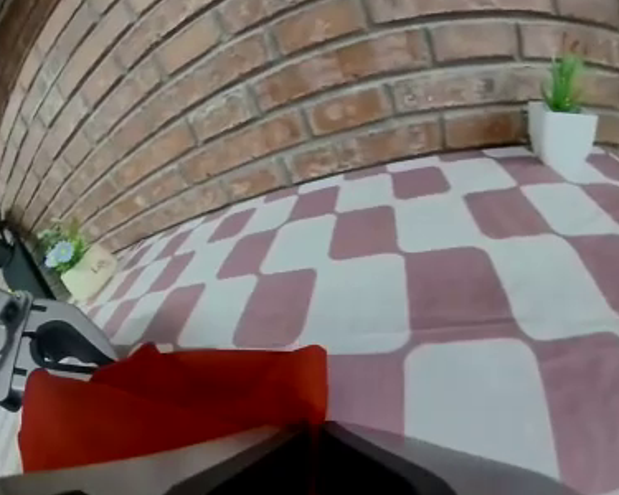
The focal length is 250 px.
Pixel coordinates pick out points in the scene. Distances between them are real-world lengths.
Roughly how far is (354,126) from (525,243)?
0.891 ft

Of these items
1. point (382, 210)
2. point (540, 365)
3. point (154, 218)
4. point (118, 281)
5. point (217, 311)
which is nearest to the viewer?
point (540, 365)

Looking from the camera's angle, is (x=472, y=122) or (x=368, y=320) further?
(x=472, y=122)

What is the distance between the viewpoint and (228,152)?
408 millimetres

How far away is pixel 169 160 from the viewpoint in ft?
1.42

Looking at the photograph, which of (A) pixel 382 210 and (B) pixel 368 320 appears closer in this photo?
(B) pixel 368 320

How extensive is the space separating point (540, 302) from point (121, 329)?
439 millimetres

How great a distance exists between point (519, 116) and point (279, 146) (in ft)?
1.14

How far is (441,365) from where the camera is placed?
0.11 meters

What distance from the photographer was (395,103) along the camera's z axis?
0.32 meters

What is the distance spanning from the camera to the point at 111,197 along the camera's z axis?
19.97 inches

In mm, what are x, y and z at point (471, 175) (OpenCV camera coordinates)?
(186, -91, 263)

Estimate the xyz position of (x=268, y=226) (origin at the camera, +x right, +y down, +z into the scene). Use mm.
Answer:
(-54, -28, 330)

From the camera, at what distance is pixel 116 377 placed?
6.73 inches

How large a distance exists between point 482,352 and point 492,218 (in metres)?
0.14

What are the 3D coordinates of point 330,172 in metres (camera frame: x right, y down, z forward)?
(0.033, -0.119, 0.396)

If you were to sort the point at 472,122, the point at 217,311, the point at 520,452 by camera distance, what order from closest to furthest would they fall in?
the point at 520,452 < the point at 217,311 < the point at 472,122

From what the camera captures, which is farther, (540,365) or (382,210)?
(382,210)

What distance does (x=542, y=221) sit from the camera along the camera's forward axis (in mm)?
169

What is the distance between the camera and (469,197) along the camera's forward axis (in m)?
0.23

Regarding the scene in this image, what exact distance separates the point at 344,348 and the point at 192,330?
0.15m

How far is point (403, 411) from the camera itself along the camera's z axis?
102mm

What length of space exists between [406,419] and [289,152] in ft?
1.25
